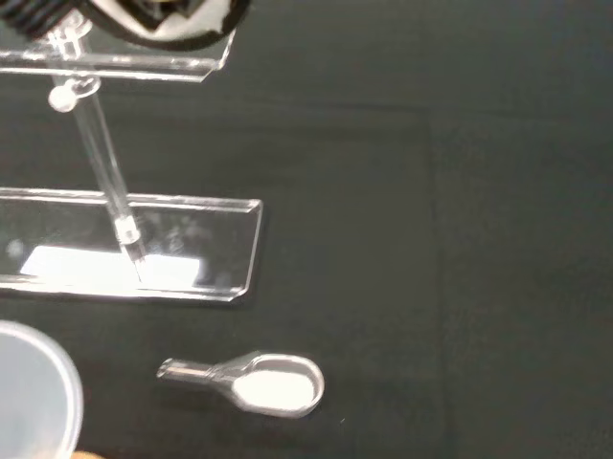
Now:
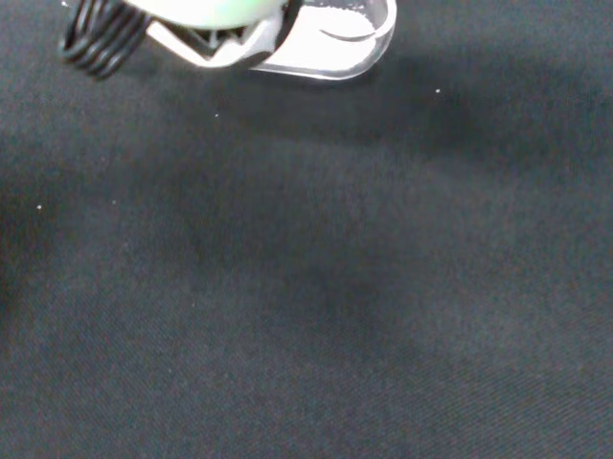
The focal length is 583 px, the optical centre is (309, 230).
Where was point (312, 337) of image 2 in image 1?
out of view
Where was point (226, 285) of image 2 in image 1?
out of view
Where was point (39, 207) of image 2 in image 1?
out of view
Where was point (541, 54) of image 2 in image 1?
[389, 395]
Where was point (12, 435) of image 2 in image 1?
out of view
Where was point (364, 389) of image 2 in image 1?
out of view
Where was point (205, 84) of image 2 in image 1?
[230, 416]
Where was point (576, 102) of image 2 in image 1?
[404, 424]
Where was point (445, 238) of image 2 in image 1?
out of view
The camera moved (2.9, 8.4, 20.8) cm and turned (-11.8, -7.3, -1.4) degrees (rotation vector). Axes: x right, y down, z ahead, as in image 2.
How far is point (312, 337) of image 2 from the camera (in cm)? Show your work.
Match in image 1: out of view, so can't triangulate
Estimated depth ≈ 13.8 cm
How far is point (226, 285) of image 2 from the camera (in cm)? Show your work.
Match in image 1: out of view, so can't triangulate
Estimated depth ≈ 14.6 cm
